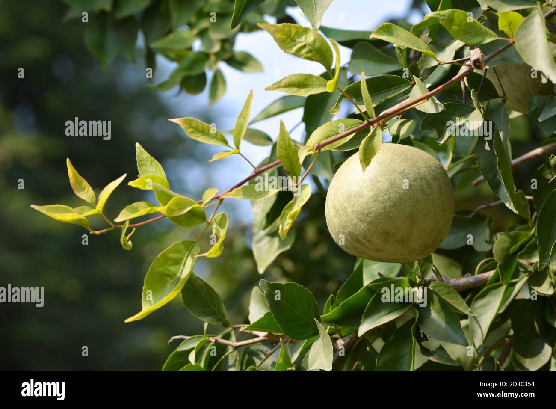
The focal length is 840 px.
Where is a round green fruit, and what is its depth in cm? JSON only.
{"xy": [391, 205], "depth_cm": 60.0}
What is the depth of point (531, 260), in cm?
74.0
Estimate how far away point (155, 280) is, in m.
0.591
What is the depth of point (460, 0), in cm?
65.1
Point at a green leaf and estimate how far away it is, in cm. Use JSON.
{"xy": [167, 277], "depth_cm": 59.6}
